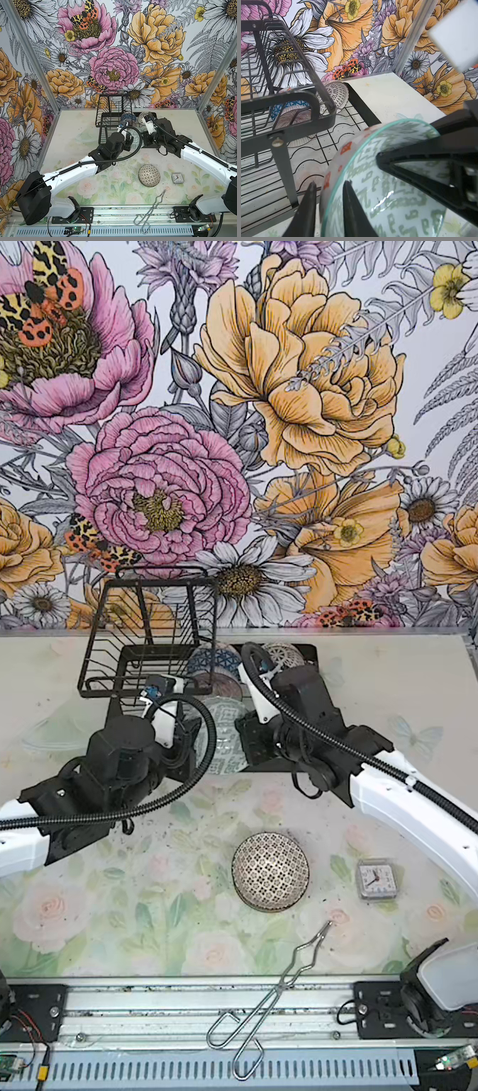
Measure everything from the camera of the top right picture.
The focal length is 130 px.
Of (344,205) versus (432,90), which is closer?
(344,205)

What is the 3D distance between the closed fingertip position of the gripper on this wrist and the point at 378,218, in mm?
72

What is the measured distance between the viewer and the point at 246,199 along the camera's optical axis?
9.04 inches

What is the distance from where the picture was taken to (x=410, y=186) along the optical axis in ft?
0.487

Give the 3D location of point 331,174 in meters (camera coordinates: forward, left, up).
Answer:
(0.080, 0.017, -0.032)

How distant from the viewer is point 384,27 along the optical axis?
1.900 feet

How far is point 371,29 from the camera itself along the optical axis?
546 millimetres

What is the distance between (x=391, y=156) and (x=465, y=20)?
99mm

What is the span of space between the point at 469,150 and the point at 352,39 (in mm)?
535

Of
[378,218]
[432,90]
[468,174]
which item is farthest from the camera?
[432,90]

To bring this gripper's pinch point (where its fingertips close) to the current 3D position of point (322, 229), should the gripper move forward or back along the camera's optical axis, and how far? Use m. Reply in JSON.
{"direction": "back", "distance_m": 0.030}

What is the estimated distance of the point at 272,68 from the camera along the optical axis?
1.340 feet

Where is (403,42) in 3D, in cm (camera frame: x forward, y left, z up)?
(69.8, -20.0, 34.8)

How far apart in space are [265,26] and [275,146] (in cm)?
26.6

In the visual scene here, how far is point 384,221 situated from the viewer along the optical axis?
0.453 feet

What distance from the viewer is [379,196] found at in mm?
146

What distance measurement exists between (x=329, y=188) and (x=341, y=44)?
1.761 feet

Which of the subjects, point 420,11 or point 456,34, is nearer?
point 456,34

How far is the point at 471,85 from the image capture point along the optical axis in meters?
0.589

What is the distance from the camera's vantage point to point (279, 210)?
0.788 feet

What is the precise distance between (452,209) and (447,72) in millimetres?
632

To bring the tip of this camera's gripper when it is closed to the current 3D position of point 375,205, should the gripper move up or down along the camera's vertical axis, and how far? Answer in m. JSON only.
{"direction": "down", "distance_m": 0.033}

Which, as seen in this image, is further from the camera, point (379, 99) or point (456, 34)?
point (379, 99)

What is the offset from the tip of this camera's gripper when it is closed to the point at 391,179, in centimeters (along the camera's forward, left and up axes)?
(5.9, -5.3, -1.1)

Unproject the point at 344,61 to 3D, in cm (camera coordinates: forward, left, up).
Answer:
(57.3, 7.1, 23.1)

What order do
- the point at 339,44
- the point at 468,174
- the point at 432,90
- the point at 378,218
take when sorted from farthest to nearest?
the point at 432,90, the point at 339,44, the point at 378,218, the point at 468,174

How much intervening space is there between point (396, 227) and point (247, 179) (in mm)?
300
